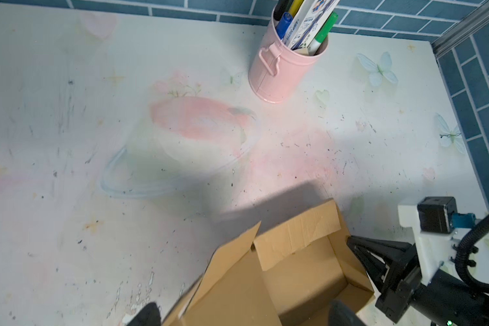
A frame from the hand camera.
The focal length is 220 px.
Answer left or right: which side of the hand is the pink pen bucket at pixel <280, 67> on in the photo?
right

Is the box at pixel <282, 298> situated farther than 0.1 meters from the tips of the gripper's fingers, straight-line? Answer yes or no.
yes

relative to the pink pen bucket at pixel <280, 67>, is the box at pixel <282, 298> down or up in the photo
down

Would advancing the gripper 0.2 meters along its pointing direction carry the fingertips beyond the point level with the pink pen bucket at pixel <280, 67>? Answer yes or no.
no

